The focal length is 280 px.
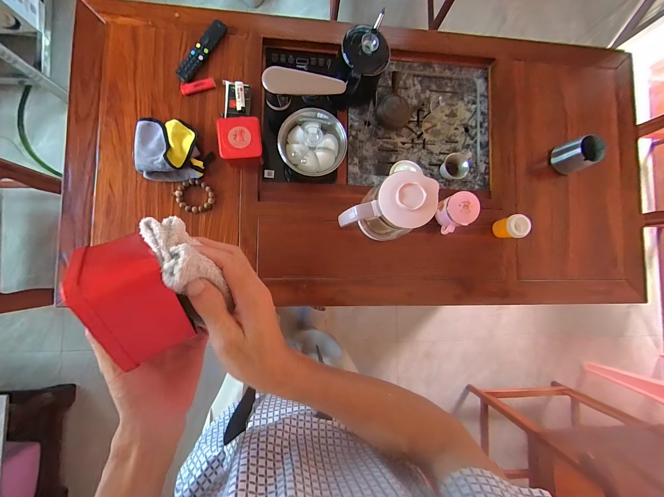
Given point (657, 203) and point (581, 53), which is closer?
point (581, 53)

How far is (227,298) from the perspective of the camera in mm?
262

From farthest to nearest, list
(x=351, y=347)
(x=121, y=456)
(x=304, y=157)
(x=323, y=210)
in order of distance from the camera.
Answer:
(x=351, y=347)
(x=323, y=210)
(x=304, y=157)
(x=121, y=456)

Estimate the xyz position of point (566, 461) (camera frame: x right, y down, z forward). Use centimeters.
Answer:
(76.4, 69.4, 91.3)

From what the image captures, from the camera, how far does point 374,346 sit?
4.692ft

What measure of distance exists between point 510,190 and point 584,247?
25.4 centimetres

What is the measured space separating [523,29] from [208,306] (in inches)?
82.73

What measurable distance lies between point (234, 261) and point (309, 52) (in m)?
0.737

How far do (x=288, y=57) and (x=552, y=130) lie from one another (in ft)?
2.490

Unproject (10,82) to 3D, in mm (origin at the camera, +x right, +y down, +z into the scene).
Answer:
(-1486, -769, 1296)

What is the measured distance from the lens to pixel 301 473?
0.294 metres

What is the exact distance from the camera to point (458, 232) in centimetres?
75.0

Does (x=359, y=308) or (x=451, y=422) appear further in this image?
(x=359, y=308)

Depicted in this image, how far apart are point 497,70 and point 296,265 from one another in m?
0.790

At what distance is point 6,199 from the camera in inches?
50.79

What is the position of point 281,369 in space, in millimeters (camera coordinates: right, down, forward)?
(-48, 116, 269)

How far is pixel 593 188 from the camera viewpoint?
30.59 inches

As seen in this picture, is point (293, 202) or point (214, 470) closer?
point (214, 470)

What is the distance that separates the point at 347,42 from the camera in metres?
0.627

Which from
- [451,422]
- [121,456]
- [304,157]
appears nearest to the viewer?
[121,456]

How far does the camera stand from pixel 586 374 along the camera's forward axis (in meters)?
1.411

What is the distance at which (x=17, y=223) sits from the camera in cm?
132.0

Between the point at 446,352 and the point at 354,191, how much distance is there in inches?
43.28
